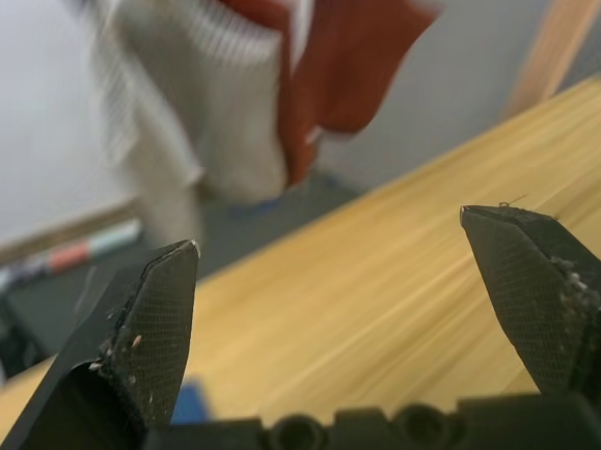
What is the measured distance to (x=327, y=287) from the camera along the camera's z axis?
31.1 cm

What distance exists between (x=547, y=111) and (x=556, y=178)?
12.4cm

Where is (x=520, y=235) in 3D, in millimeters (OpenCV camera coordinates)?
(43, 2, 79)

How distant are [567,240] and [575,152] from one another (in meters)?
0.412

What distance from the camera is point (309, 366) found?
269 mm

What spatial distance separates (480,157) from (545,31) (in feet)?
0.635

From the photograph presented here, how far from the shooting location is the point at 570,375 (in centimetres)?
6.7

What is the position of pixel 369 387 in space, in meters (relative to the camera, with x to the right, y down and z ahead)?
(0.044, 0.104, 0.263)

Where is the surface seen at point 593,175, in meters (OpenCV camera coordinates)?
(0.279, -0.047, 0.384)

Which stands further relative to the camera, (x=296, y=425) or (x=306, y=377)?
(x=306, y=377)

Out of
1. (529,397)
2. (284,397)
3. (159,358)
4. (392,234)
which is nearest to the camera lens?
(529,397)

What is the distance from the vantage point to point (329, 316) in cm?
29.5

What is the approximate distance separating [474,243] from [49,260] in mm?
1174

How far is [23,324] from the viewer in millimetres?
914

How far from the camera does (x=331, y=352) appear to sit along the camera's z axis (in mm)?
277

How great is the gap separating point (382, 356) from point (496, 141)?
0.266m

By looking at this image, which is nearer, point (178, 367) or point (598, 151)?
point (178, 367)

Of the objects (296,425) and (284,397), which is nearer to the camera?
(296,425)

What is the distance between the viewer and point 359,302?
30.4cm

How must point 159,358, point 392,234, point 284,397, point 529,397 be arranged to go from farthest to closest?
1. point 392,234
2. point 284,397
3. point 159,358
4. point 529,397

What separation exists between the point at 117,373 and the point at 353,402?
0.222 meters

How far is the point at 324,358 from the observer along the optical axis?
274 mm

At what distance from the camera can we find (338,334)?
28.6 centimetres
